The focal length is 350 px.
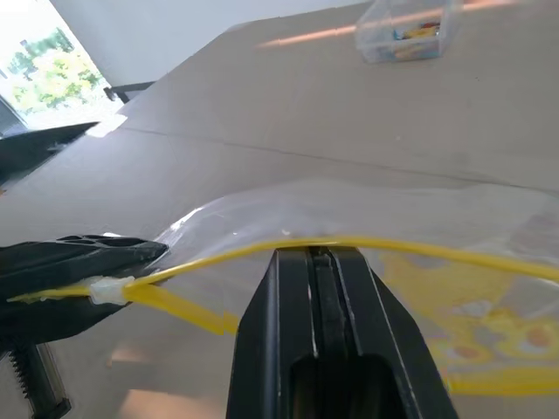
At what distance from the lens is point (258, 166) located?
32.7cm

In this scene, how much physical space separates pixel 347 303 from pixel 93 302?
9.4 centimetres

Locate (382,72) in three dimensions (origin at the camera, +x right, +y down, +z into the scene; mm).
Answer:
(118, -149, 376)

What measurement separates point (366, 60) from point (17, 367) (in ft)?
1.370

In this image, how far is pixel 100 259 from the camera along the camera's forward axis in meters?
0.123

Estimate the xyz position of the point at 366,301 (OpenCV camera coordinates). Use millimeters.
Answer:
(18, 18, 66)

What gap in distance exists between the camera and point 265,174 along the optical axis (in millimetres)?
312

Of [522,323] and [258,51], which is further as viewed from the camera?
[258,51]

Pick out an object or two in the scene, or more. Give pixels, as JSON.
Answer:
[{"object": "clear plastic bag", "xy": [454, 288]}]

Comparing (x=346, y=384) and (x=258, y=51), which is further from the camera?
(x=258, y=51)

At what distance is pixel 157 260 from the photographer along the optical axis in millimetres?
144

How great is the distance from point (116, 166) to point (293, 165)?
0.280 meters

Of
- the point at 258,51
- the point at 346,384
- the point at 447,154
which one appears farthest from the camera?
the point at 258,51

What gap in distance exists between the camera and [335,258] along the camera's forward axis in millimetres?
77

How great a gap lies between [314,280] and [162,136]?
0.457m

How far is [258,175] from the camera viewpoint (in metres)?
0.315

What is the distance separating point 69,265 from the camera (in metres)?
0.117

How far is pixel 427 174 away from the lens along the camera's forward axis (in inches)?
9.52
